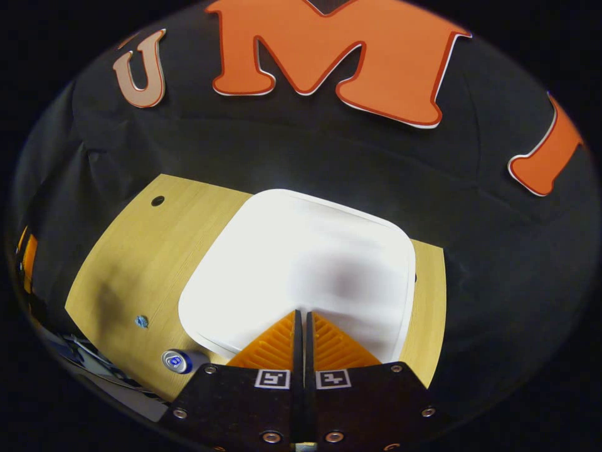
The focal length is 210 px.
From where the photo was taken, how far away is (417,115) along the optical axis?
195mm

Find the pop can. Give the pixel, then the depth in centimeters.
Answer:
(177,361), 21.2 centimeters

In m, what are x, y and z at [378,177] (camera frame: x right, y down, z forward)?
(0.153, -0.108, 0.368)

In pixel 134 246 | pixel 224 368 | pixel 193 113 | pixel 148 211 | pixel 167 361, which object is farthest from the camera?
pixel 148 211

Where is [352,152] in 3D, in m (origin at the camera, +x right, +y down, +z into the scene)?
(0.091, -0.149, 0.332)

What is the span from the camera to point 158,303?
1.176ft

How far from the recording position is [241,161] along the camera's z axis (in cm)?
44.7

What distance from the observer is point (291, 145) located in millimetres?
360

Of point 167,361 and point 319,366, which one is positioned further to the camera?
point 167,361

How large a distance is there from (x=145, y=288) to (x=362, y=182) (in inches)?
23.39

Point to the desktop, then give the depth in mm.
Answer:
[148, 252], 444 mm

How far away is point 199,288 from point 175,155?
547mm

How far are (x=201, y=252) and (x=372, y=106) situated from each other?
50.0 cm

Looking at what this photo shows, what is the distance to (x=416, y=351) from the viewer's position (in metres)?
0.324

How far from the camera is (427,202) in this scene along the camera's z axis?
0.367m

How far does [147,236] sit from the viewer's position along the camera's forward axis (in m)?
0.475

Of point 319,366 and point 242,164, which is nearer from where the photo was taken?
point 319,366

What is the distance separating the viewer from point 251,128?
0.338 meters

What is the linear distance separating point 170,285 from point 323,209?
42.2 centimetres
